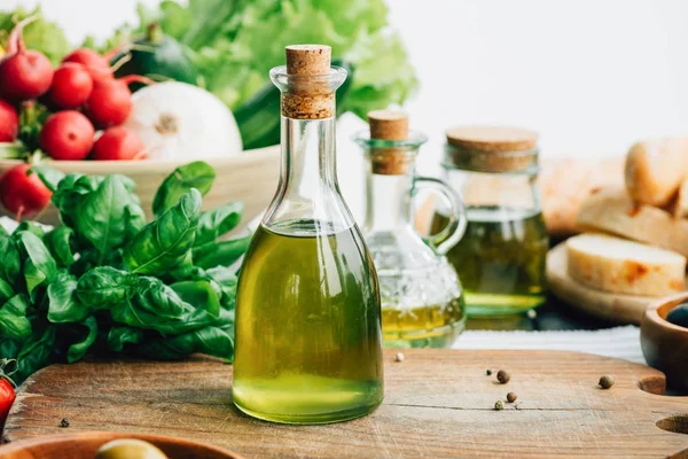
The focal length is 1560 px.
The camera is separated from the white onion at (182, 123) by 110.4 centimeters.
In this image, the depth of the cork stopper at (492, 148) is roughly 104.8 centimeters.
The image puts the spot at (147, 121) at a depth of 110.2 centimeters.
Looking through the camera, the small glass bottle at (309, 272) is about 81.7 centimeters away.
The spot at (311, 96) sits 80.0 centimeters from the camera.
